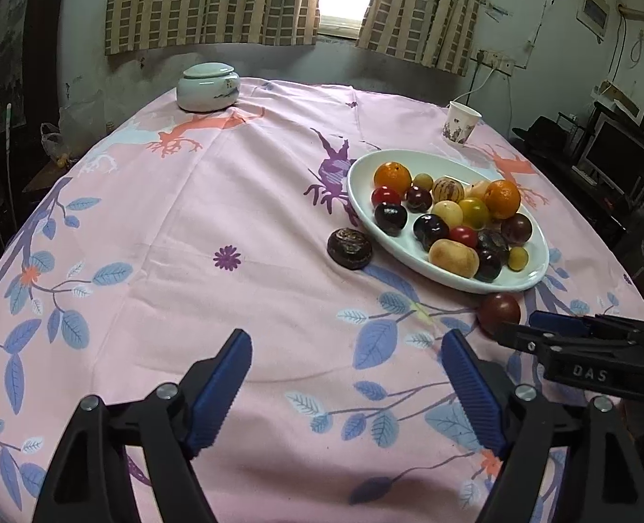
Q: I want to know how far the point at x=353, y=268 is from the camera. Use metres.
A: 0.257
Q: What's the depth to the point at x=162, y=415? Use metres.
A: 0.066
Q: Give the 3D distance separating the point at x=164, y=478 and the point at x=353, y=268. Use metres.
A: 0.224
